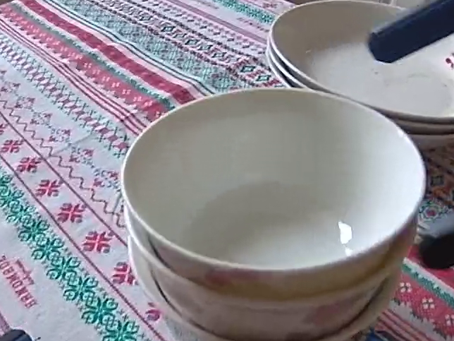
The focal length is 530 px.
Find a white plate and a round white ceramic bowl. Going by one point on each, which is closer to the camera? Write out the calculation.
White plate: pixel (449, 82), depth ≈ 38.0 cm
Round white ceramic bowl: pixel (257, 191), depth ≈ 23.1 cm
Depths: 23.1 < 38.0
Answer: round white ceramic bowl
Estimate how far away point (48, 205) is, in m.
0.299
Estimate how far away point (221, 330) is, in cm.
17.5
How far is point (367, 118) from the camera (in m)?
0.207
